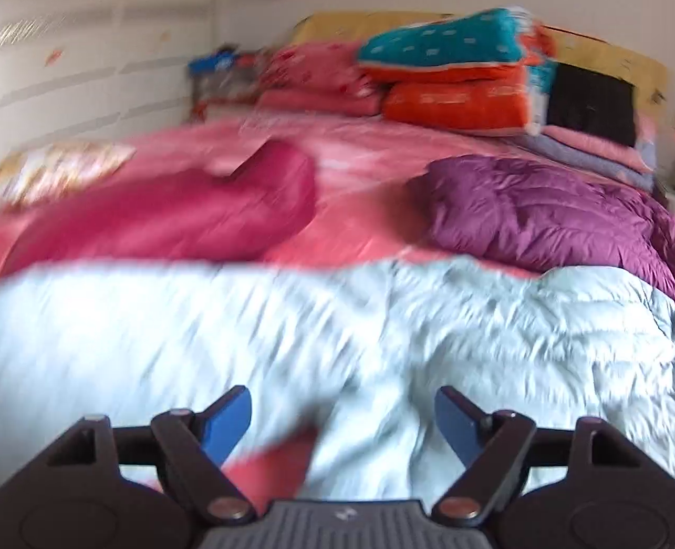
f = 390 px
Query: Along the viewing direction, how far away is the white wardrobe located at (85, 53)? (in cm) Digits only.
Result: 158.2
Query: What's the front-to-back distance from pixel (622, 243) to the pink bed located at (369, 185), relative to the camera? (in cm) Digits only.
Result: 26.9
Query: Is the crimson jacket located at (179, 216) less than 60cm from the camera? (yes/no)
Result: yes
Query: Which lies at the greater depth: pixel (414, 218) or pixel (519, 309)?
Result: pixel (414, 218)
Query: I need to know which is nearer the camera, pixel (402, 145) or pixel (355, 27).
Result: pixel (402, 145)
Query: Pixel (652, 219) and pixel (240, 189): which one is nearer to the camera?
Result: pixel (240, 189)
